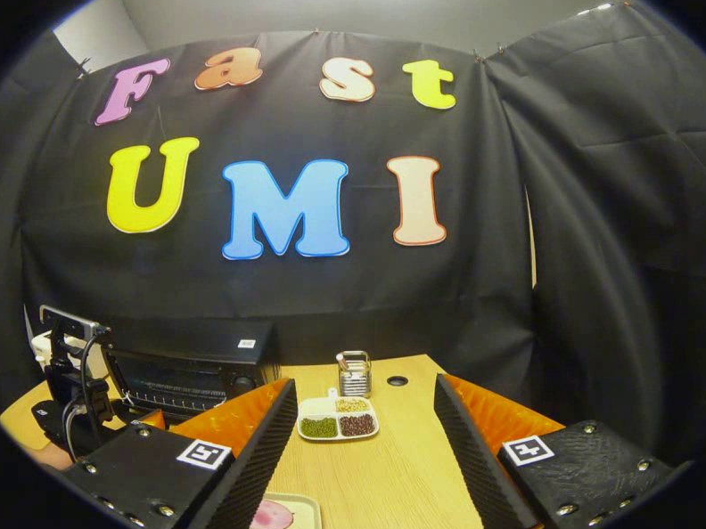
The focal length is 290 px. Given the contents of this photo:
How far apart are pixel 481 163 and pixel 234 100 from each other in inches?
32.10

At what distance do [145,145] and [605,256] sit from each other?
1392 mm

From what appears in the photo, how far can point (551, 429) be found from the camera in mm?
73

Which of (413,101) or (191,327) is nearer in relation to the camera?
(191,327)

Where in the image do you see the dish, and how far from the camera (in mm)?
[338, 423], 463 mm

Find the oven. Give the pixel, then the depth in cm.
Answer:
(191,367), 39.7 cm

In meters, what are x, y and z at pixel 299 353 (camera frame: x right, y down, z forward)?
(-0.148, 0.274, 0.738)

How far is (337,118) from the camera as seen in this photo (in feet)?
2.394

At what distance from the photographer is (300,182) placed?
28.17 inches

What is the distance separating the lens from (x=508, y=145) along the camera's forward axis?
803 millimetres

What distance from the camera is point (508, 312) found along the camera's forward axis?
82.5cm

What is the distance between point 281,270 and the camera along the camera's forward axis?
72.5cm

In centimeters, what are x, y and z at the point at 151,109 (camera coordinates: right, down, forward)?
(-67.2, -57.4, 62.1)

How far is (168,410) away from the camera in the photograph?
40.8 cm

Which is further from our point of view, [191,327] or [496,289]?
[496,289]

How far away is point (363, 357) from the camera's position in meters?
0.643

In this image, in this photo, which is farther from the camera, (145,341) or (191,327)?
(191,327)

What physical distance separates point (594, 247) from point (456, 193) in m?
0.460

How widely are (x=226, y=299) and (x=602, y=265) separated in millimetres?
1037
